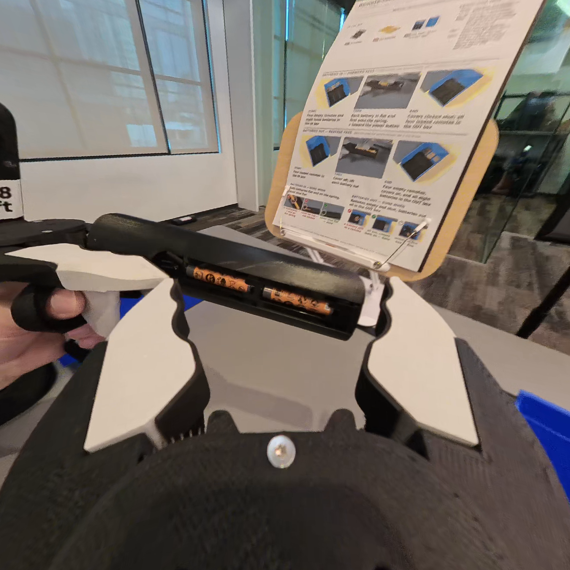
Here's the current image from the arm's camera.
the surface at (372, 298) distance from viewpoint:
53 centimeters.
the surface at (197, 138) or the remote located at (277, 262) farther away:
The surface at (197, 138).
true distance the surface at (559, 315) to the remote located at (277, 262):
245 centimeters.
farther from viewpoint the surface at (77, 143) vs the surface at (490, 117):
The surface at (77, 143).
